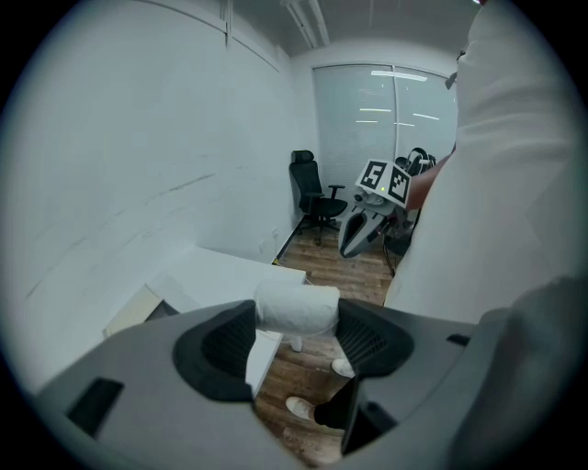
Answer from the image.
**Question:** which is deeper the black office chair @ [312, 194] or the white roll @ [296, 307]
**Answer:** the black office chair

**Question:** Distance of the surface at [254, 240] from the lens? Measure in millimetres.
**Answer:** 1115 millimetres

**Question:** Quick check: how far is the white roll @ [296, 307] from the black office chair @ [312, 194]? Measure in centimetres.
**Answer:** 148.4 centimetres

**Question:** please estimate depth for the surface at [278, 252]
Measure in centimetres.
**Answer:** 155.9 centimetres

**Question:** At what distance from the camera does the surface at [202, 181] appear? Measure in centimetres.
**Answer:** 61.1 centimetres

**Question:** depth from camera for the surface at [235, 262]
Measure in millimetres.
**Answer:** 493 millimetres

